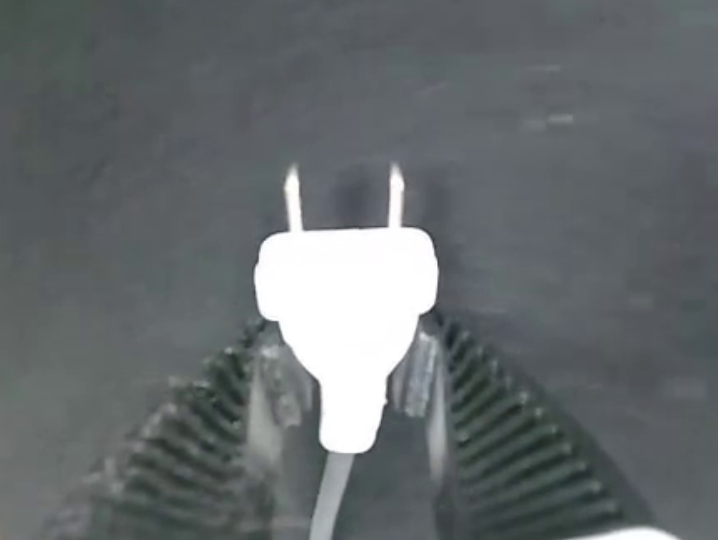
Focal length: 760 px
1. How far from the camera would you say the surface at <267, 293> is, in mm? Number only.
115
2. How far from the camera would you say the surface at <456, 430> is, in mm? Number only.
99
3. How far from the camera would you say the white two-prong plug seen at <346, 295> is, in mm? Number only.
114
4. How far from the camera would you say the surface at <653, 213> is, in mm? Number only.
117
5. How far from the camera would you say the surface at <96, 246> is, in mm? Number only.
122
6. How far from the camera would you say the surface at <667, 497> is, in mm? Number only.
146
